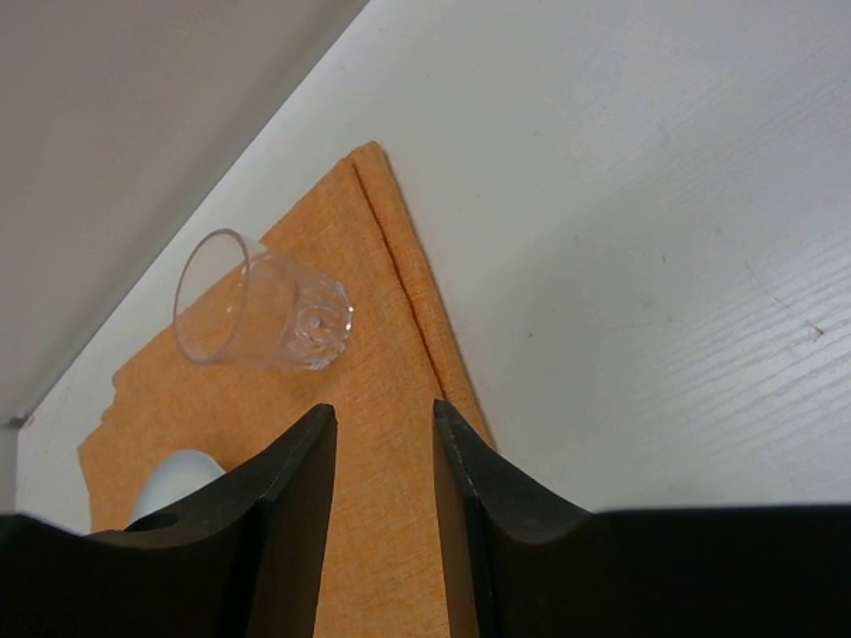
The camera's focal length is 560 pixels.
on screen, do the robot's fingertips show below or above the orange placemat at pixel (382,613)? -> above
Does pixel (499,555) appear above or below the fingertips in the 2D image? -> below
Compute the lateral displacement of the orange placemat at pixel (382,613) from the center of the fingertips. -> left by 6 mm
